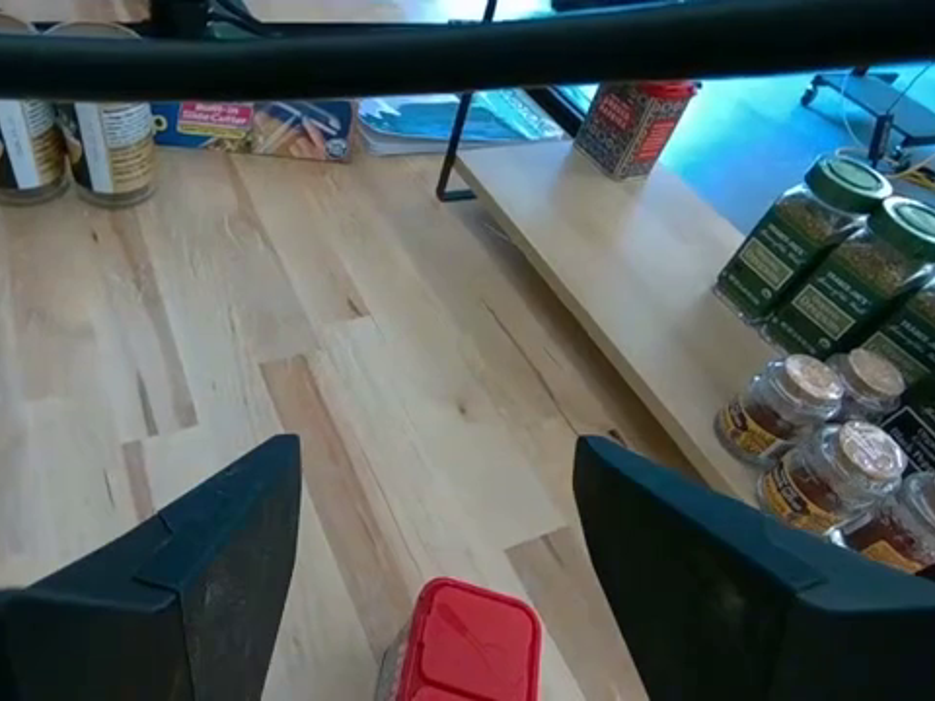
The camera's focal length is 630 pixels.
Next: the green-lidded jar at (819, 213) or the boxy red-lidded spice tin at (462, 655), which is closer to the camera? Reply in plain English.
Of the boxy red-lidded spice tin at (462, 655) and the green-lidded jar at (819, 213), the one nearer the lens is the boxy red-lidded spice tin.

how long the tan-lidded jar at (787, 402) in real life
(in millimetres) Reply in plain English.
In real life, the tan-lidded jar at (787, 402) is about 64 millimetres long.

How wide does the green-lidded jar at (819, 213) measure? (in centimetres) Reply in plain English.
For the green-lidded jar at (819, 213), the width is 4.3 centimetres.

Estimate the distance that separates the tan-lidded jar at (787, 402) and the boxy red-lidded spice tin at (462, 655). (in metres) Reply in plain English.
The tan-lidded jar at (787, 402) and the boxy red-lidded spice tin at (462, 655) are 0.220 metres apart.

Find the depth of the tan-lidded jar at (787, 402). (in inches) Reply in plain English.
In this image, the depth of the tan-lidded jar at (787, 402) is roughly 12.6 inches.

